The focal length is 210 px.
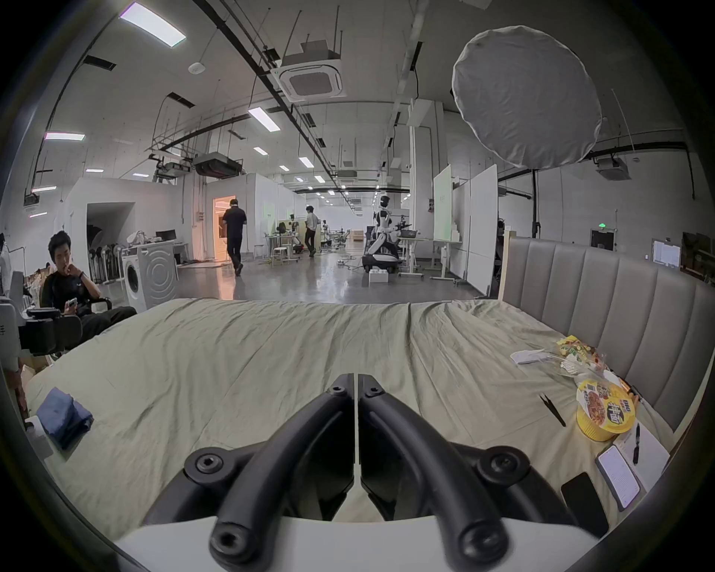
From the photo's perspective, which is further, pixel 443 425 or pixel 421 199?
pixel 421 199

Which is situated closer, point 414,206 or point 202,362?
point 202,362

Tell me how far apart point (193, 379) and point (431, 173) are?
6.54 m

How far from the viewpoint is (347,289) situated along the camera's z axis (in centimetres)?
322.1

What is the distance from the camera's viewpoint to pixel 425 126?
4.92m

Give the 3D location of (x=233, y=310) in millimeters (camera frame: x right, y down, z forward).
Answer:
(-579, 111, 876)

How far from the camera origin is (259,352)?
0.56m

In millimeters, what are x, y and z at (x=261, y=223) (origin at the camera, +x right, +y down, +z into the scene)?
(-3337, -2165, 6665)

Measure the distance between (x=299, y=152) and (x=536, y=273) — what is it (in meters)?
7.91

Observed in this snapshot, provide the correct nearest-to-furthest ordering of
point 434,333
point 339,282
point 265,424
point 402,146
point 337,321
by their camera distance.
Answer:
point 265,424 → point 434,333 → point 337,321 → point 339,282 → point 402,146

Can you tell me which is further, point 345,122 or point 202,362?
point 345,122

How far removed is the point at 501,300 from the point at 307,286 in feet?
9.76

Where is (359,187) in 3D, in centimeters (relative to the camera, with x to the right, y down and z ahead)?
(5.2, -353.5, 704.4)

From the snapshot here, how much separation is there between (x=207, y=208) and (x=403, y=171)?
7218 mm

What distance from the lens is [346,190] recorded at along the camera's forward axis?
7001 millimetres

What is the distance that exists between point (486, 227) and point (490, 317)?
2287 millimetres

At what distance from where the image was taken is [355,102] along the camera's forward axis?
4870 millimetres

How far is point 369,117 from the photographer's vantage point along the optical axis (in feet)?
17.63

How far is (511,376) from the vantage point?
417 mm

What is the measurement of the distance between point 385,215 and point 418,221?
81.09 inches

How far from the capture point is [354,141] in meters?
6.60

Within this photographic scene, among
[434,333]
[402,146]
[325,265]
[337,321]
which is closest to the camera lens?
[434,333]

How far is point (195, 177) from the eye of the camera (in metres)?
5.37
